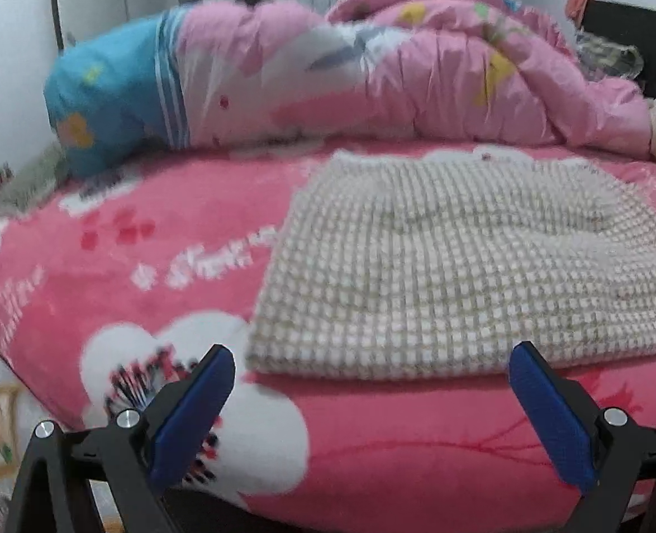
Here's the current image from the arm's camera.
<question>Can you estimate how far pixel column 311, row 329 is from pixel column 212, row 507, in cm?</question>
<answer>19 cm</answer>
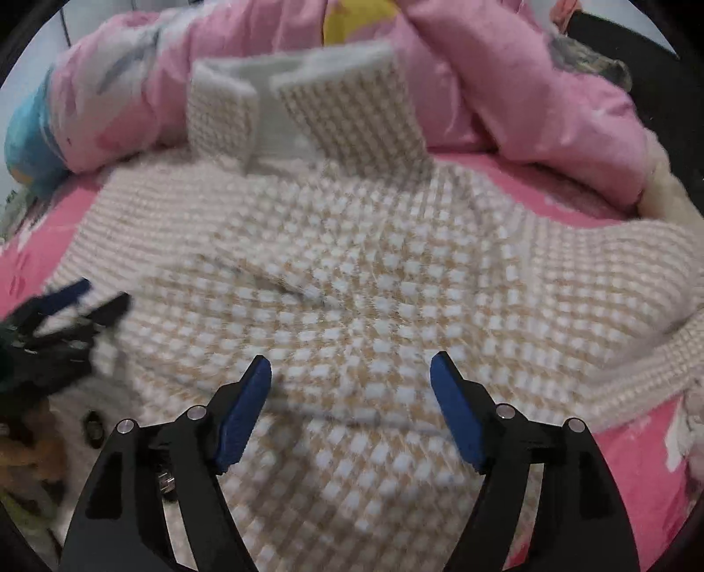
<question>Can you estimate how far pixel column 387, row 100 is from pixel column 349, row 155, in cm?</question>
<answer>6 cm</answer>
